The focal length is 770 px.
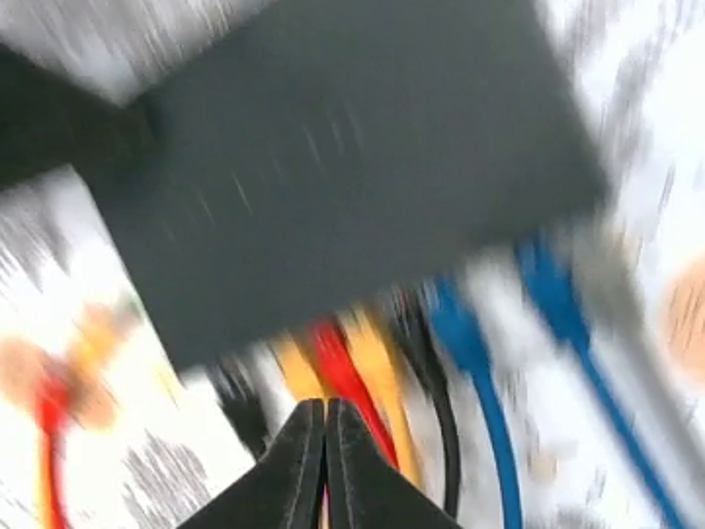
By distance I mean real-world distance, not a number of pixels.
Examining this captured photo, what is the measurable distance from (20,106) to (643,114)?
0.172m

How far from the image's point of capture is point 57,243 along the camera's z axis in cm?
31.4

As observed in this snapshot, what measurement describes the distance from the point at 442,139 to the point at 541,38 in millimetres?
36

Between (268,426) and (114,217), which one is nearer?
(114,217)

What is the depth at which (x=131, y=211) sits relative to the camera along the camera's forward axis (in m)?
0.263

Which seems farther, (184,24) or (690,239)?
(184,24)

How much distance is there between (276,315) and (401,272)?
0.152 feet

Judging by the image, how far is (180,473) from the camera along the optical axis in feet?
1.032

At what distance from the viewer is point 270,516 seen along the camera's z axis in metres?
0.086

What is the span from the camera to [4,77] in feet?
0.686

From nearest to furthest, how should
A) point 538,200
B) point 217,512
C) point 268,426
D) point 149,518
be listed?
point 217,512, point 538,200, point 268,426, point 149,518

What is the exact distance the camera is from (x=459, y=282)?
24.9cm

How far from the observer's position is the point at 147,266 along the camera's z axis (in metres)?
0.265

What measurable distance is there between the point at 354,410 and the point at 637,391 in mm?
131

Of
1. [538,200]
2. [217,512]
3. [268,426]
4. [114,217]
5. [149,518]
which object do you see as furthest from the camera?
[149,518]

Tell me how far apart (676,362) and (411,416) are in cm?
8.8

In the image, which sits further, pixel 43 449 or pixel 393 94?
pixel 43 449

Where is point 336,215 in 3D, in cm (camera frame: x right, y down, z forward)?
(-0.5, -1.4, 23.3)

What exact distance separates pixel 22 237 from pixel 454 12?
0.682ft

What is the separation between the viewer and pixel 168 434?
12.30 inches

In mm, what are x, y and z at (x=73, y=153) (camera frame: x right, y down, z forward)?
(-80, -32, 221)

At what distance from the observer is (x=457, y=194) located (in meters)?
0.217

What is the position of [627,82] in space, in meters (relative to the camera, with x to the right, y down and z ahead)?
(0.076, -0.050, 0.218)
